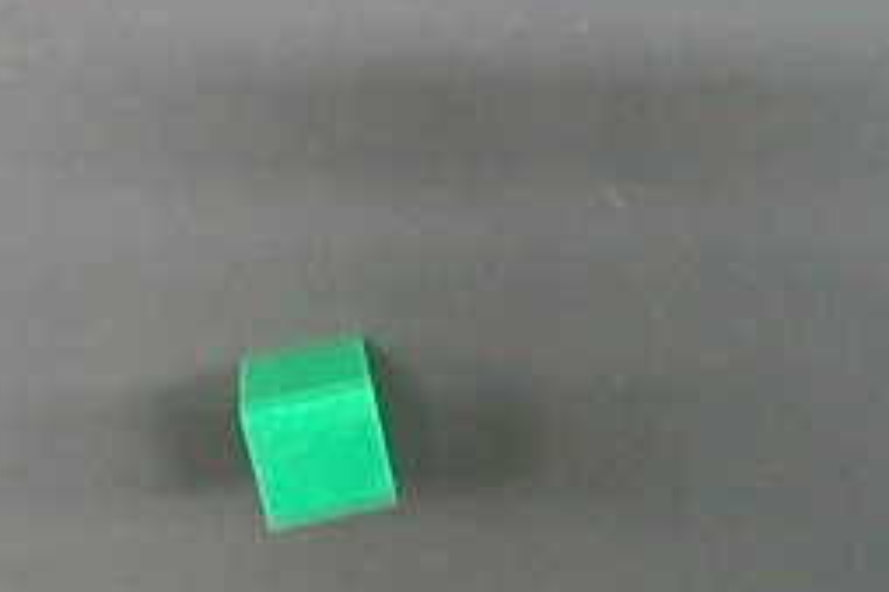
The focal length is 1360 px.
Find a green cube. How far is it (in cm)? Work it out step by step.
Position in the image: (309, 415)
Endpoints: (296, 347), (331, 515)
Apparent size = sqrt((331 - 296)**2 + (515 - 347)**2) = 172 px
Physical size ~ 4.8 cm
Depth = focal length * physical size / apparent size = 1360 * 4.8 / 172 = 38.0 cm
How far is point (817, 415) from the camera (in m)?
0.392
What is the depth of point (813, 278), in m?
0.377
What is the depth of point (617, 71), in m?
0.355
